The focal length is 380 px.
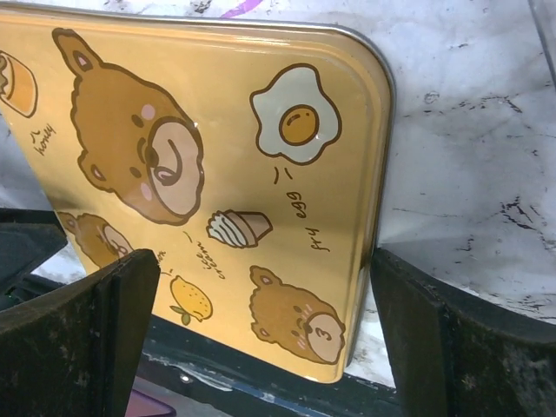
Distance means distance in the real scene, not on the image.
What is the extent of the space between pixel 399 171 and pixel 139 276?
0.096 meters

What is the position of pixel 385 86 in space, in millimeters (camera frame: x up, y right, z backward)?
(34, 30, -107)

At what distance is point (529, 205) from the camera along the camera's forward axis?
0.370 feet

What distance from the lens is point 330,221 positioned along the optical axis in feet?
0.442

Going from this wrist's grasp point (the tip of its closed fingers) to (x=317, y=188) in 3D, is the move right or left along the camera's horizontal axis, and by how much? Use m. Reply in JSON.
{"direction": "right", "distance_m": 0.019}

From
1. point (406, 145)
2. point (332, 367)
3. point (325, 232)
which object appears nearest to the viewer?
point (406, 145)

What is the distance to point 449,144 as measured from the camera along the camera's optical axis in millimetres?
112

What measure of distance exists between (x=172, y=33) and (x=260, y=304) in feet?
0.409

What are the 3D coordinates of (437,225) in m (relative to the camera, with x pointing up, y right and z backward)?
(-0.006, 0.055, -0.131)

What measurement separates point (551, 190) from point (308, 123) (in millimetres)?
72

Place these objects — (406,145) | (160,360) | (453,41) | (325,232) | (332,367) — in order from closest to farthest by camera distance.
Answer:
(453,41) → (406,145) → (325,232) → (332,367) → (160,360)

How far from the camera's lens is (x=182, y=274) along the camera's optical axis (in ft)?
0.662

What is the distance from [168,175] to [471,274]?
0.124 meters

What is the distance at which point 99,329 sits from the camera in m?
0.102

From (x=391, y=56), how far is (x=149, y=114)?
88 millimetres

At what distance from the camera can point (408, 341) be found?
107mm

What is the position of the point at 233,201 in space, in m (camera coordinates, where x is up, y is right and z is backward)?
(0.003, -0.018, -0.150)

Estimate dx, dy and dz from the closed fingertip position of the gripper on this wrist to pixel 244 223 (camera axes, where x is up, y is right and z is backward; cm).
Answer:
(1.4, -0.8, -0.6)

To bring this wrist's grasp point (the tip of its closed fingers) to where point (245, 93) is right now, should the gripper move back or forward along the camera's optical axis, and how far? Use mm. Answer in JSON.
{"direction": "back", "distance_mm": 31}

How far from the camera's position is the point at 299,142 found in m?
0.120

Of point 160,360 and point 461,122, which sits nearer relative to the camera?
point 461,122

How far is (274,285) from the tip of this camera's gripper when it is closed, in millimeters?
28

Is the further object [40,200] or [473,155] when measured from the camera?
[40,200]

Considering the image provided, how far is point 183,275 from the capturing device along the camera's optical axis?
20.1cm

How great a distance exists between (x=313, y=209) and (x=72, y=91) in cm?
10.8

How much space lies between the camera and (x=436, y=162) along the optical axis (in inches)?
4.61

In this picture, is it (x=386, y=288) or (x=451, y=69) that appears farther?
(x=386, y=288)
